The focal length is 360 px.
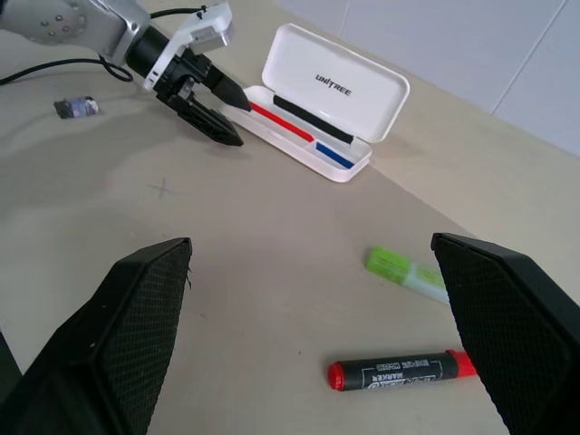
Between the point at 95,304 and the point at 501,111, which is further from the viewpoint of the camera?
the point at 501,111

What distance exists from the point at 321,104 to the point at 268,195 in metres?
0.17

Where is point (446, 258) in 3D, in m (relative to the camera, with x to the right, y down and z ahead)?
(0.043, 0.011, 0.095)

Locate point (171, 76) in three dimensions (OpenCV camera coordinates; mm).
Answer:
(-113, -139, 353)

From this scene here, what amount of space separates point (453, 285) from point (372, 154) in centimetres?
40.6

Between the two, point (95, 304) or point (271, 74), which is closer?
point (95, 304)

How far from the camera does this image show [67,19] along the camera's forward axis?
0.29 metres

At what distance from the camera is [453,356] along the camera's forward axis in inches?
10.20

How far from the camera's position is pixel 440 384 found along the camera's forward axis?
0.26m

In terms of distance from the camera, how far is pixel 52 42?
1.002 ft

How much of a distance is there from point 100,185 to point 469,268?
0.33m

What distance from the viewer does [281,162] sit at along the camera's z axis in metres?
0.41

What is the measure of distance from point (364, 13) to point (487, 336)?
0.86 m

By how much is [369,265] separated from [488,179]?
288 millimetres

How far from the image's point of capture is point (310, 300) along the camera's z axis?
0.28m

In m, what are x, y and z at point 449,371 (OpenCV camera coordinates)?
(0.117, 0.110, 0.252)

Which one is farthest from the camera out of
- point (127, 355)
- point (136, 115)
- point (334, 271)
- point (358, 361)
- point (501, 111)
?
point (501, 111)

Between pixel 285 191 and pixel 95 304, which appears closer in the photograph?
pixel 95 304

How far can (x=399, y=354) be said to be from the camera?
0.27 meters

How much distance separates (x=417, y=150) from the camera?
51.2cm

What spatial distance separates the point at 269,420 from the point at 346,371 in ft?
0.19

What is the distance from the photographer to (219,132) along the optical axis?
0.40 meters

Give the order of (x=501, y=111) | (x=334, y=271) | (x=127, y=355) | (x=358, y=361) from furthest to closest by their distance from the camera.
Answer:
(x=501, y=111)
(x=334, y=271)
(x=358, y=361)
(x=127, y=355)
